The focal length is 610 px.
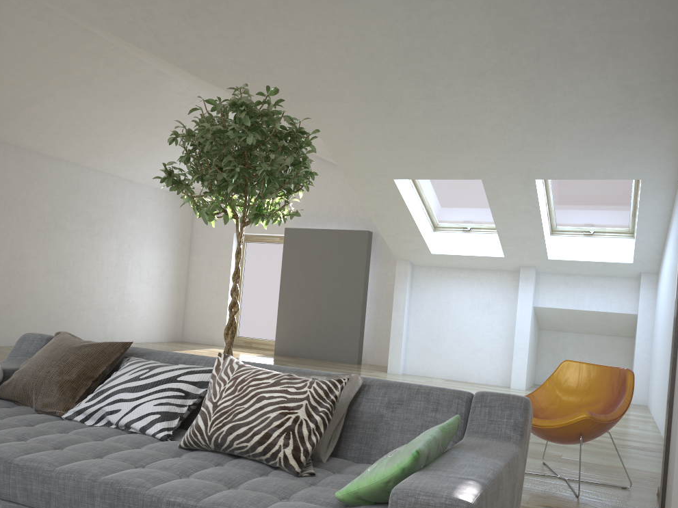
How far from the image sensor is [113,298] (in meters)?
10.4

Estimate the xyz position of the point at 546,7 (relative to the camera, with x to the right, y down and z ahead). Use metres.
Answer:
(1.55, -1.83, 4.58)

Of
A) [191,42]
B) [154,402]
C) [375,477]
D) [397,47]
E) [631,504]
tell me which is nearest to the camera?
[375,477]

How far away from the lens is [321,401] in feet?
6.68

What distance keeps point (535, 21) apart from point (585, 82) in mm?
768

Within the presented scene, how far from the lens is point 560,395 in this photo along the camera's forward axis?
386 centimetres

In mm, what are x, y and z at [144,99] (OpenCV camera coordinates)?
(-2576, -2038, 8505)

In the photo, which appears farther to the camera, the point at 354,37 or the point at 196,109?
the point at 354,37

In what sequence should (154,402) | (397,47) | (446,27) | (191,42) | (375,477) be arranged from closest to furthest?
(375,477) < (154,402) < (446,27) < (397,47) < (191,42)

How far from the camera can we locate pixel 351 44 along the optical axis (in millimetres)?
5464

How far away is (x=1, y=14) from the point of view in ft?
21.4

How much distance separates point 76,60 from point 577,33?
5.57m

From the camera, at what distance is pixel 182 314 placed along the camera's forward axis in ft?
39.2

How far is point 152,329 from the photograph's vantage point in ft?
36.9

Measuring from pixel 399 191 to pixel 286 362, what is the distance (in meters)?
3.52

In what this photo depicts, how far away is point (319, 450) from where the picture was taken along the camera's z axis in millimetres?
2077

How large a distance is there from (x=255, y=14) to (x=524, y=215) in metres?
3.74

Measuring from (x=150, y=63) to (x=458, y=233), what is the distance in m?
4.45

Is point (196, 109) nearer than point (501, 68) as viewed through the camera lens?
Yes

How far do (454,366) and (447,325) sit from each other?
24.1 inches

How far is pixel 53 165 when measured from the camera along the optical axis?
939cm

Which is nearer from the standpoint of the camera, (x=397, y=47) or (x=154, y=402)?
(x=154, y=402)

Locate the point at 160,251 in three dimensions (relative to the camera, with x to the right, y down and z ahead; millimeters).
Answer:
(-3239, -34, 11392)
